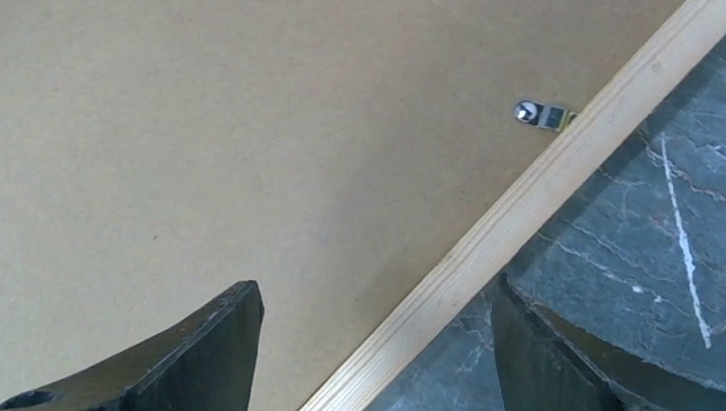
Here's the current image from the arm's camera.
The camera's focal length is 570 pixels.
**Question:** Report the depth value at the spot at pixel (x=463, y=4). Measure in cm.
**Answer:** 19.6

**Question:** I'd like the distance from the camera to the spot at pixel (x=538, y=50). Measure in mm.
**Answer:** 189

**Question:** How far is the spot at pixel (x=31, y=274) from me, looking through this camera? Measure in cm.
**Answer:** 23.3

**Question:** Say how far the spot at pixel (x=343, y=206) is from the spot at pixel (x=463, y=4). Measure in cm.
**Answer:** 8.1

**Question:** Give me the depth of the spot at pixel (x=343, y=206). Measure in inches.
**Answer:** 8.0

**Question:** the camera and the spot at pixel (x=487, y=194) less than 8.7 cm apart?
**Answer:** No.

